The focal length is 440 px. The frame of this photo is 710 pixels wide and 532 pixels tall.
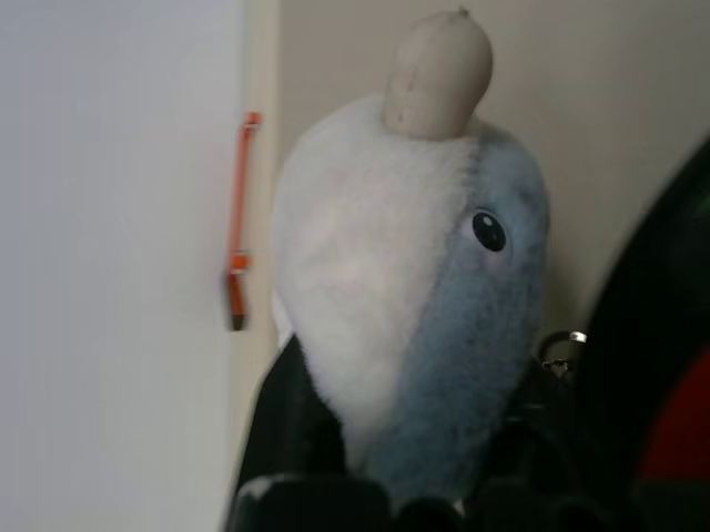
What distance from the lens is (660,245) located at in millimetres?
93

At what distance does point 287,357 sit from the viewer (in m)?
0.063

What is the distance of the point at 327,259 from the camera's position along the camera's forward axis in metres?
0.062

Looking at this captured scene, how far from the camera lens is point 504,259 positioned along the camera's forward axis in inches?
2.48

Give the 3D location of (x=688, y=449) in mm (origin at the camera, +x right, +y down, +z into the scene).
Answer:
(71, 39, 91)

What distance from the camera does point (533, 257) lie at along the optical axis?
6.6 cm

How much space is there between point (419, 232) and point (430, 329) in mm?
13

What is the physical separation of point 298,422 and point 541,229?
1.81 inches

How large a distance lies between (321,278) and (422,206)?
1.7 cm

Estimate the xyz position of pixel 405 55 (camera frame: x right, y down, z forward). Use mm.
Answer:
(7, -31, 64)

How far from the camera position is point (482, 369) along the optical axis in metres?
0.060

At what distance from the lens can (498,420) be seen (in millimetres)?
61

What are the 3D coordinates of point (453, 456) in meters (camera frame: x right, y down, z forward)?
(0.013, 0.026, 0.059)

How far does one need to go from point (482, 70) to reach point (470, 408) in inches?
1.92

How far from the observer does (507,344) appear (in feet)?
0.203

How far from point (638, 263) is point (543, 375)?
4.2cm

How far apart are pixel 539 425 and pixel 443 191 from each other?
0.114ft

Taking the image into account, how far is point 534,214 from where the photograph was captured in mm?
67
